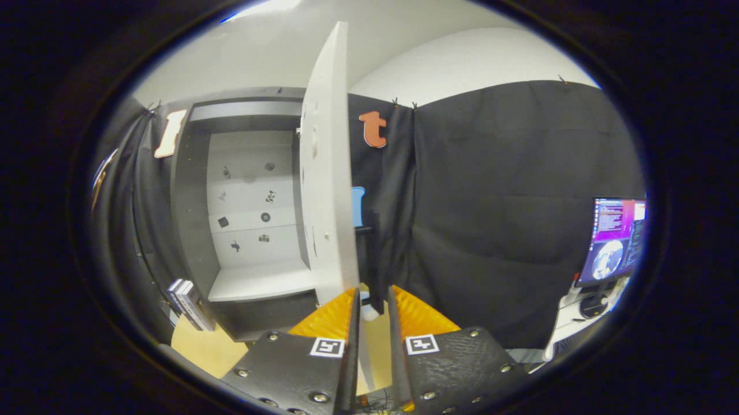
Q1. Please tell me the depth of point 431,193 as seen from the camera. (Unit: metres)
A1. 1.146m

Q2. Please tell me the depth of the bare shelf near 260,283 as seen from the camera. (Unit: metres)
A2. 0.477m

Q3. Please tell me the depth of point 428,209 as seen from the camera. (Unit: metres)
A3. 1.178m

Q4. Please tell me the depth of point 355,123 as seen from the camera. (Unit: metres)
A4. 1.012m

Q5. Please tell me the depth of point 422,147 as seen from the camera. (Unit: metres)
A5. 1.168m

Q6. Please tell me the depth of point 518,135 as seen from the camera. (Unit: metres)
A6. 0.632m

